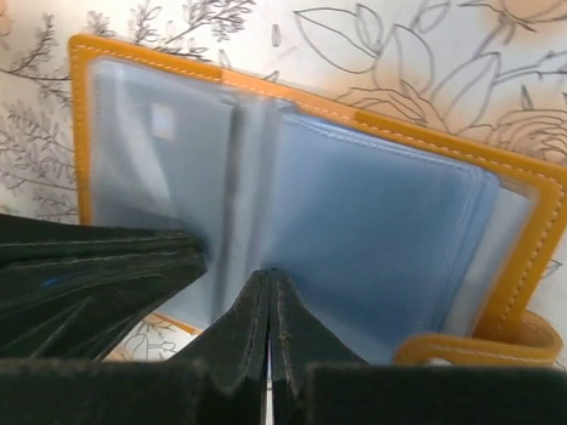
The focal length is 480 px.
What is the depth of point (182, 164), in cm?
15.8
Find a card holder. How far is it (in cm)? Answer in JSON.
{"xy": [404, 230], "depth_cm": 13.1}
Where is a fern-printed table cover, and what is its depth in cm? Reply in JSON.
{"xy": [510, 35], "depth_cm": 10.9}
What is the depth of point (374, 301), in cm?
14.4
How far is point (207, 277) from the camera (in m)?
0.173
